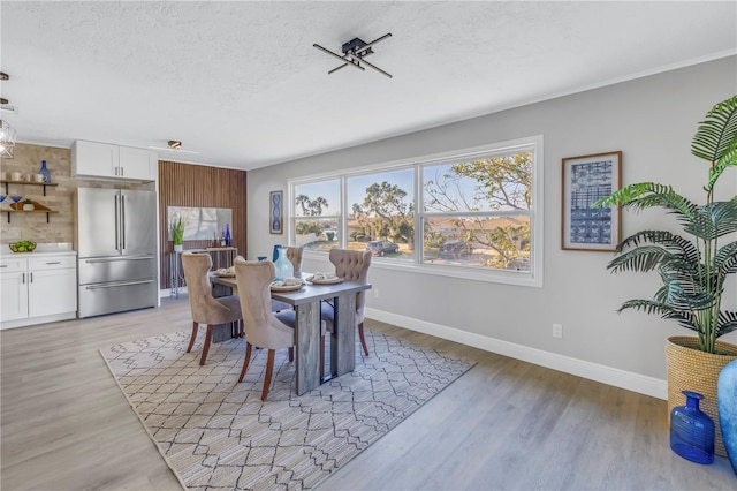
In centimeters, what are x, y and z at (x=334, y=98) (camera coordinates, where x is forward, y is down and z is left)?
(314, -132, 31)

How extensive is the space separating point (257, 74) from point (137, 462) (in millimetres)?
2639

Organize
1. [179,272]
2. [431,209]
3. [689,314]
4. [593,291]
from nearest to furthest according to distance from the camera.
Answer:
[689,314], [593,291], [431,209], [179,272]

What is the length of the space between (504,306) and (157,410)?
10.1ft

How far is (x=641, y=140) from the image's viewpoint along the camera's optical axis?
2.67 meters

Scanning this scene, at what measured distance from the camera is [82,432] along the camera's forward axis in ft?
7.30

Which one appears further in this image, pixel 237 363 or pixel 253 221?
pixel 253 221

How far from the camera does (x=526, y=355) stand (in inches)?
131

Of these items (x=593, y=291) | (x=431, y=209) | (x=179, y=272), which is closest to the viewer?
(x=593, y=291)

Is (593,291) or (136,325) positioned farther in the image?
(136,325)

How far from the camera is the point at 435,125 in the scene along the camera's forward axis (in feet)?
13.0

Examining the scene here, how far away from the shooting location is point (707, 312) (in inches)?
82.7

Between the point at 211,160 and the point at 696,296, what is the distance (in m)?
6.54

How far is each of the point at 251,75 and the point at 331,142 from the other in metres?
2.20

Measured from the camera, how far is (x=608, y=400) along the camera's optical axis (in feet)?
8.54

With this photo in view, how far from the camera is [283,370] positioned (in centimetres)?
317

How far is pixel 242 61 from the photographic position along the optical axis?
243 centimetres

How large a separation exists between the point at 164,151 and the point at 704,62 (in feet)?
20.4

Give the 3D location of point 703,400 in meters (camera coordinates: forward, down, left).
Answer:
(2.04, 0.90, -1.95)

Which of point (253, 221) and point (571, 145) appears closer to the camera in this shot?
point (571, 145)

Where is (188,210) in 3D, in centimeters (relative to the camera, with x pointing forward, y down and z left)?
(640, -64, 330)

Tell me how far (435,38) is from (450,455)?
2476 millimetres

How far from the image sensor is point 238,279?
2.67 meters
